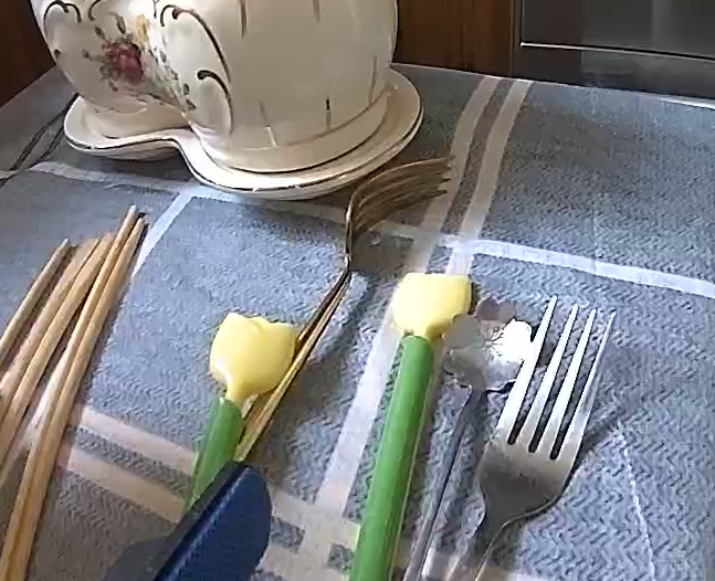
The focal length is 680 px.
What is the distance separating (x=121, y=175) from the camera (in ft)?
1.015

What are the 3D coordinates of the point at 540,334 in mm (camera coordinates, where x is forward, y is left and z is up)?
(189, -52, -13)

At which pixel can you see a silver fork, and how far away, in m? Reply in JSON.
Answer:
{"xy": [513, 475], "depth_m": 0.170}

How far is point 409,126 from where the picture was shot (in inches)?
10.17

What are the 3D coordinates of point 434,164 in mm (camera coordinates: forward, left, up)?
(263, -30, 50)

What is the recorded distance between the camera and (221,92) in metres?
0.221

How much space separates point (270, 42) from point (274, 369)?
10.2 cm

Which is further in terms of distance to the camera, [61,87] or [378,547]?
[61,87]

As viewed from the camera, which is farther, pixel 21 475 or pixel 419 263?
pixel 419 263

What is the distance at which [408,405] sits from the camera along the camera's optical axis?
18.8cm

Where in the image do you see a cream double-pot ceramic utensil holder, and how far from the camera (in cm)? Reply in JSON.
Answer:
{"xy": [214, 0], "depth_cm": 20.1}

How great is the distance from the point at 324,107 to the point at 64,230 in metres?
0.136

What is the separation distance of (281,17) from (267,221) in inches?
3.38

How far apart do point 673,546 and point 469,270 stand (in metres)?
0.115

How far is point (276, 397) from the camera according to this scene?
0.637 feet

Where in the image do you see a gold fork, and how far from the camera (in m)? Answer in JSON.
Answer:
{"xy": [368, 202], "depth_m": 0.254}

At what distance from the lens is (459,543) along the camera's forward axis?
0.160 meters

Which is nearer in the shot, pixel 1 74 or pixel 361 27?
pixel 361 27

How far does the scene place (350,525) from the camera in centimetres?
16.9

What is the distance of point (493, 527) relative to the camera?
0.160 metres
